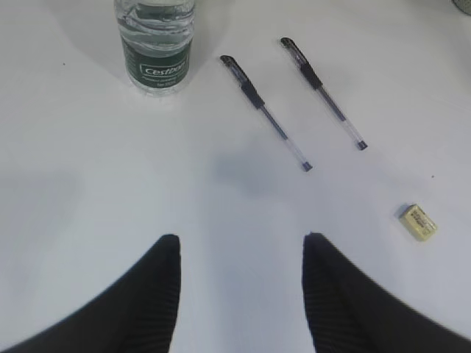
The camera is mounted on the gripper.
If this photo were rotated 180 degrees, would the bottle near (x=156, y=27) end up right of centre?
yes
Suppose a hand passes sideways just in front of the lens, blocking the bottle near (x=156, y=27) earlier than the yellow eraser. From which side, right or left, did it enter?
left
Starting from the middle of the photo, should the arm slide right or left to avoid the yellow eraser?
left
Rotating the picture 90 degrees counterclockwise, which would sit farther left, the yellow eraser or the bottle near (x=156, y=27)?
the bottle
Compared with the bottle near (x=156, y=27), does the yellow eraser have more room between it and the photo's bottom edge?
no
